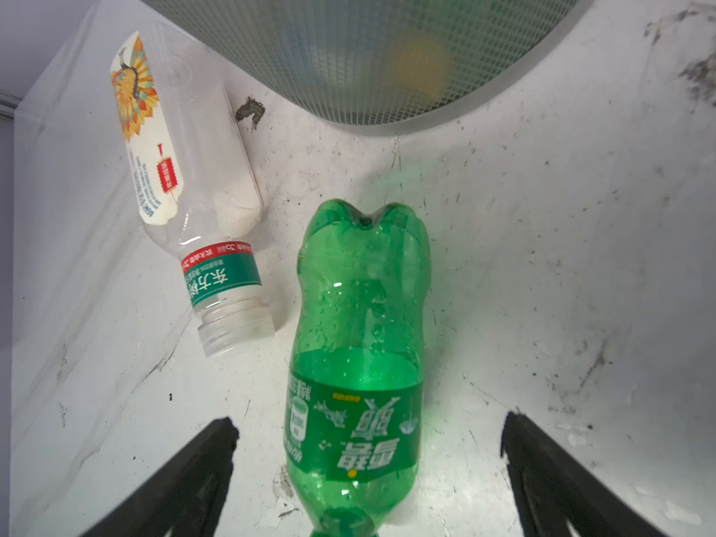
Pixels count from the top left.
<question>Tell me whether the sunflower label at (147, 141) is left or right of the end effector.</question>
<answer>left</answer>
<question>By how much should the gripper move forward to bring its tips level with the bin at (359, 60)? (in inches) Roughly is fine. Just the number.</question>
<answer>3</answer>
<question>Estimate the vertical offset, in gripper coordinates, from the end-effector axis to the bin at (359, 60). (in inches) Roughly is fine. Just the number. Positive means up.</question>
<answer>4</answer>
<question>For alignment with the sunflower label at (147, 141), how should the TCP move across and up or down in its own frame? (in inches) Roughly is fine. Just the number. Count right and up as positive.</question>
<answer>[-5, 3]</answer>
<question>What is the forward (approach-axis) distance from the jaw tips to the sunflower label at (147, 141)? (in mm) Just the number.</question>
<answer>123</answer>
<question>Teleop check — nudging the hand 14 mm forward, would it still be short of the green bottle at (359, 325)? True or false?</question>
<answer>True</answer>
